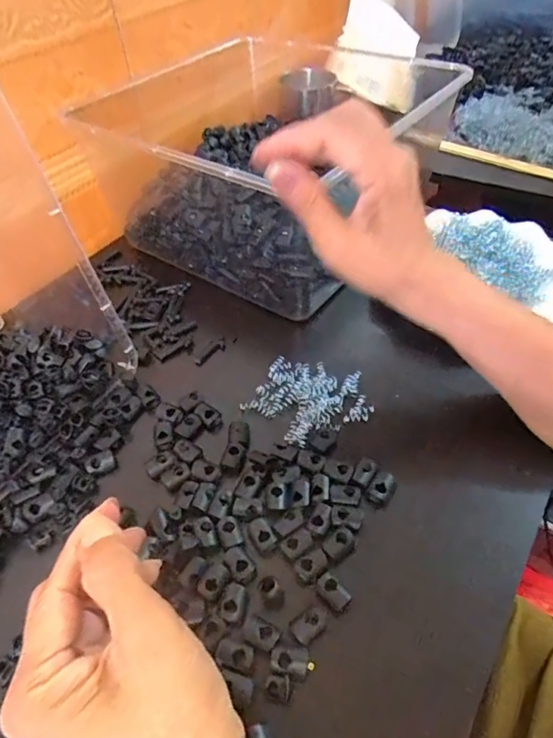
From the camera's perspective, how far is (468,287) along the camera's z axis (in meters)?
0.306

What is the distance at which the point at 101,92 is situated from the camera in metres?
0.479

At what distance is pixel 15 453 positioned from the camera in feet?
1.130

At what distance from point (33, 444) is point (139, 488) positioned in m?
0.088

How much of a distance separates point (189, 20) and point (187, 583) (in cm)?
59.3

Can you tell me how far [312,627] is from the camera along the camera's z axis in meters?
0.264

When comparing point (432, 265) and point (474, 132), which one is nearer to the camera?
point (432, 265)

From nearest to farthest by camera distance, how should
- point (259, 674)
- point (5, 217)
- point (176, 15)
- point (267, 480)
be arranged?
point (259, 674)
point (267, 480)
point (5, 217)
point (176, 15)

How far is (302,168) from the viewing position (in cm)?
26.5

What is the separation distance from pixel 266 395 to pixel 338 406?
0.059m

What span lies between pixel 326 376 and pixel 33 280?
280 mm

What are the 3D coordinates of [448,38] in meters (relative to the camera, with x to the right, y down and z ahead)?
(0.352, -0.679, 0.969)

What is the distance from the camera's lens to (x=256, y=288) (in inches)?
17.44

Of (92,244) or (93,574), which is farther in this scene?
(92,244)

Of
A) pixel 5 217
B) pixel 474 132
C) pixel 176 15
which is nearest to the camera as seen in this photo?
pixel 5 217

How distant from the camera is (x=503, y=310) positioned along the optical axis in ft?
1.027

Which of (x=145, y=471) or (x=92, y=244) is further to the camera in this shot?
(x=92, y=244)

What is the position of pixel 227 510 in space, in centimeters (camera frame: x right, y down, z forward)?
(-3.3, 9.4, 31.5)

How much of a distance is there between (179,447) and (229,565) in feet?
0.318

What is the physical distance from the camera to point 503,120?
0.659 meters

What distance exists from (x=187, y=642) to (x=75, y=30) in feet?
1.663

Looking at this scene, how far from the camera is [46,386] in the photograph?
37.5 centimetres

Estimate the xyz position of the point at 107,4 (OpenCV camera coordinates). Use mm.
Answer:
(-163, -350, 453)
